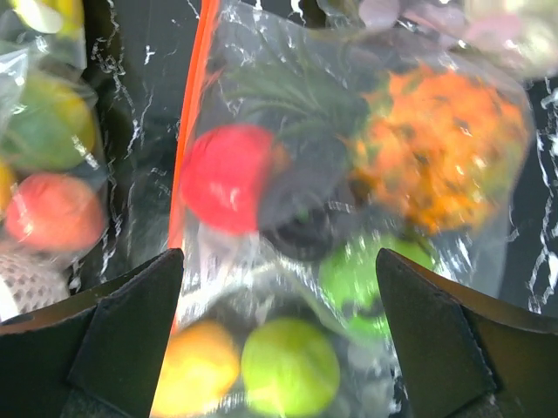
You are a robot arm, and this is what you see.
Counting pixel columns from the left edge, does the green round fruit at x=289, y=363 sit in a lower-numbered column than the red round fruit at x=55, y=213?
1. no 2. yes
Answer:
1.
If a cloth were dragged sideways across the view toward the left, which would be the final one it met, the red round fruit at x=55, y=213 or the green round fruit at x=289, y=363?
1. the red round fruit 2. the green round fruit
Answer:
1.
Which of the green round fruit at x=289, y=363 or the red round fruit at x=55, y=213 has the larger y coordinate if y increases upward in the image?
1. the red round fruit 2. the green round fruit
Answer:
1.
